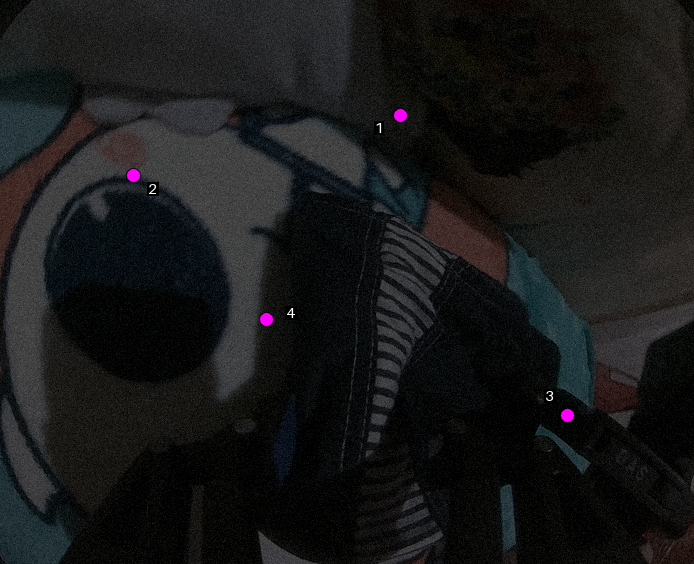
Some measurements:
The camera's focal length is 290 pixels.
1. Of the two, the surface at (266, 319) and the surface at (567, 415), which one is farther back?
Probably the surface at (266, 319).
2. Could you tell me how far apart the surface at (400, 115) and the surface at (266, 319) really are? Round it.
Roughly 18 cm in a straight line.
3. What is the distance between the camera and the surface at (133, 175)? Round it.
Close to 11 cm.
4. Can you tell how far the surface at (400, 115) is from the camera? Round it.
Estimated at 20 cm.
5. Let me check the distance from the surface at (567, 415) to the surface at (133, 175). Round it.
Roughly 23 cm.
